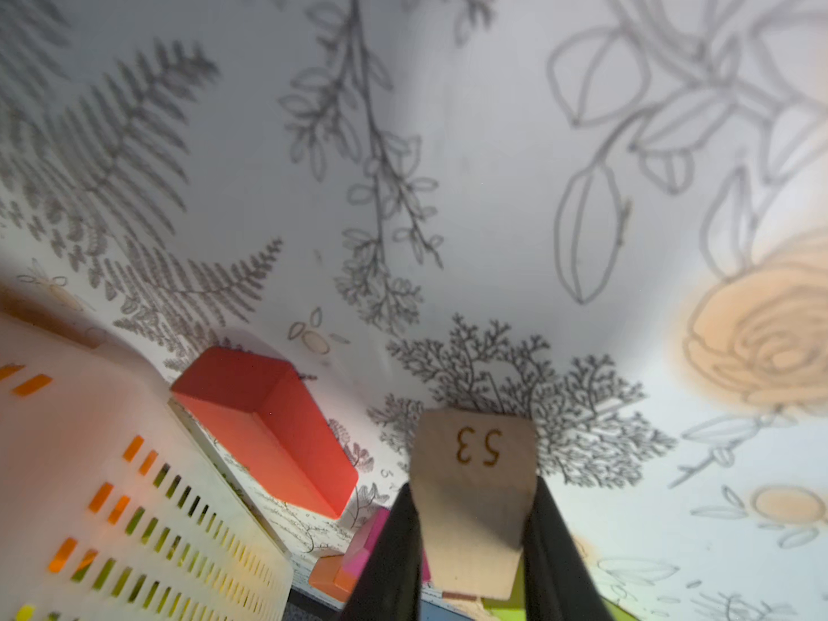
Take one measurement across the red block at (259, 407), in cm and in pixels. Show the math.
Actual size ≈ 6.6 cm
Edge pixels: (204, 352), (349, 499)
Size in pixels = sqrt((349 - 204)^2 + (499 - 352)^2) = 206 px
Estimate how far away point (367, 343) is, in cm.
8.7
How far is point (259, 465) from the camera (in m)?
0.117
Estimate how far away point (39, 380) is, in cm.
11.9
